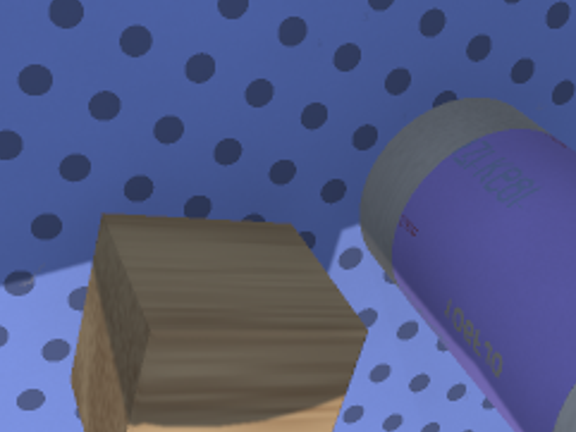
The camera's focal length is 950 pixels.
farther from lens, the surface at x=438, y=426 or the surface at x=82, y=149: surface at x=438, y=426
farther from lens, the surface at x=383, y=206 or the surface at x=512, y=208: surface at x=383, y=206
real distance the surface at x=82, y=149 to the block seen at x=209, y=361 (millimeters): 44
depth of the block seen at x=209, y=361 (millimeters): 146
